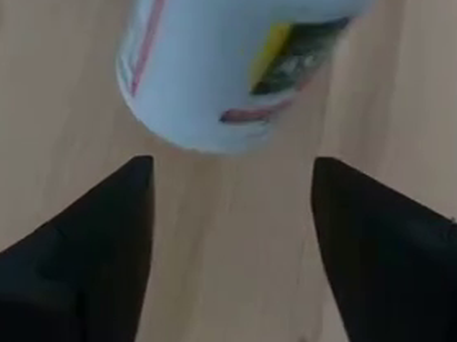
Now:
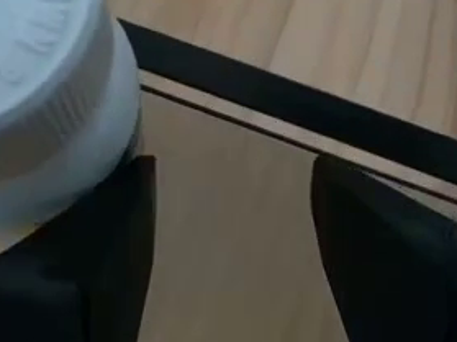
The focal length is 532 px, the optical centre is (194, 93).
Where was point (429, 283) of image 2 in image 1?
on the gripper
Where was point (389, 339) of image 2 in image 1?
on the gripper
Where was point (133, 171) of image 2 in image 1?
on the gripper
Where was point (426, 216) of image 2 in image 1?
on the gripper
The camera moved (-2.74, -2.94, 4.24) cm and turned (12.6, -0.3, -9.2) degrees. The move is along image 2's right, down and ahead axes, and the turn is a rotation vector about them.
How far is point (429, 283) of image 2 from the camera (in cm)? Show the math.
Same point in image 1: it moves with the camera, so can't triangulate
Depth ~ 6.5 cm
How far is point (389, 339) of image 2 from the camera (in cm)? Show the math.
Same point in image 1: it moves with the camera, so can't triangulate
Depth ~ 7.6 cm
